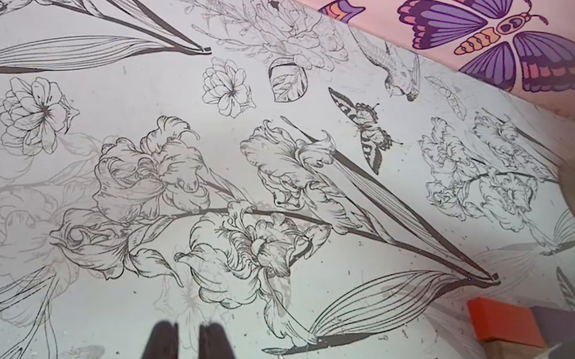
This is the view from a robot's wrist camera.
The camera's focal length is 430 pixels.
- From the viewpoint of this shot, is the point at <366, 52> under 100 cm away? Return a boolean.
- True
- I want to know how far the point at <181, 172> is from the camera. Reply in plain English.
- The camera is 34.0 cm from the point at <181, 172>.
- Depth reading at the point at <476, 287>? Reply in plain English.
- Somewhere near 46.9 cm.
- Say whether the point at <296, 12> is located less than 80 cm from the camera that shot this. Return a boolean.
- True
